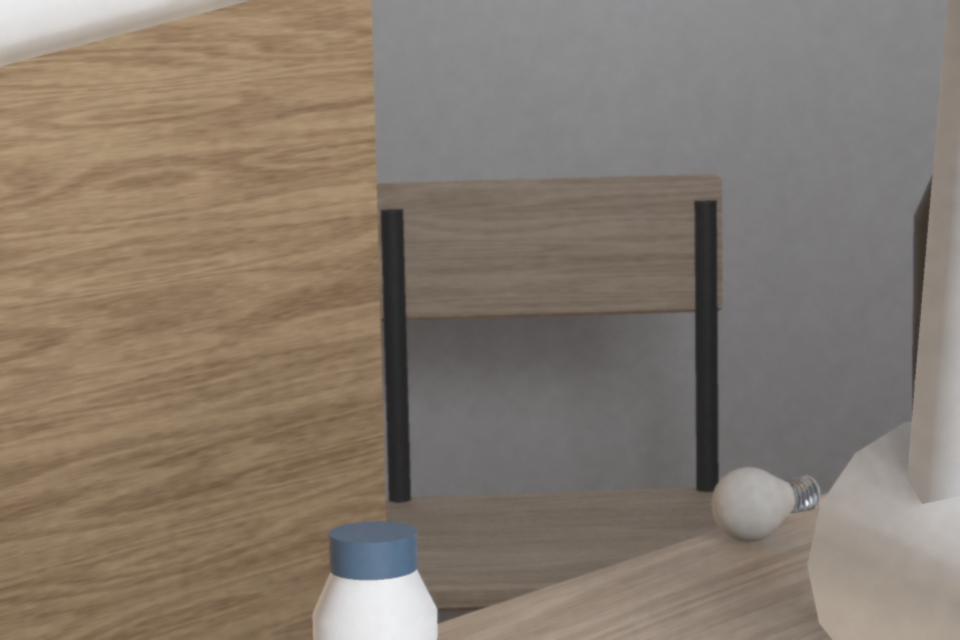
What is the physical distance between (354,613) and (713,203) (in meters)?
2.287

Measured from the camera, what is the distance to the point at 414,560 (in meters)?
0.878

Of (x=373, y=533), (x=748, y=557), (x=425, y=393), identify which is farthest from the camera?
(x=425, y=393)

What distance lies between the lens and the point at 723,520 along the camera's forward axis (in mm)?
1211

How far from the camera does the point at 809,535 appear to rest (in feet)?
4.036

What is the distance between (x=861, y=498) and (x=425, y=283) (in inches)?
95.09

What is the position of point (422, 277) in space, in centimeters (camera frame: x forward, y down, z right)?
(312.5, -5.1, -7.0)

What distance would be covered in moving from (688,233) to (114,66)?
1816 millimetres

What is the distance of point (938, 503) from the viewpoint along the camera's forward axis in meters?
0.689

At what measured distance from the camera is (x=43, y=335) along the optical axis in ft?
4.445

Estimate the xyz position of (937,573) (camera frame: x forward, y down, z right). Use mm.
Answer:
(674, 66, 119)

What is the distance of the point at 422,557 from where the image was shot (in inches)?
114.12

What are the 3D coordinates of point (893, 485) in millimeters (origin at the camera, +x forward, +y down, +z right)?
(711, 46, 114)

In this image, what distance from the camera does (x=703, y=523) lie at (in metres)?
3.023

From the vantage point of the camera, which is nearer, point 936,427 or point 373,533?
point 936,427

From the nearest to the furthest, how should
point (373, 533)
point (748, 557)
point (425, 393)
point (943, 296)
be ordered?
point (943, 296) < point (373, 533) < point (748, 557) < point (425, 393)

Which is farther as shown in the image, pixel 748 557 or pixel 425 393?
pixel 425 393

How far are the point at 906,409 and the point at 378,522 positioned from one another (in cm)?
297.3

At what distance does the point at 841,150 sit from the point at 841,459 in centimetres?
45.6

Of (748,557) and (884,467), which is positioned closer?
(884,467)

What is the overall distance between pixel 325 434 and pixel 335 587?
2.128 ft

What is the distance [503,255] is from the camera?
123.08 inches

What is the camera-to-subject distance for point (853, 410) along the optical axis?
149.14 inches
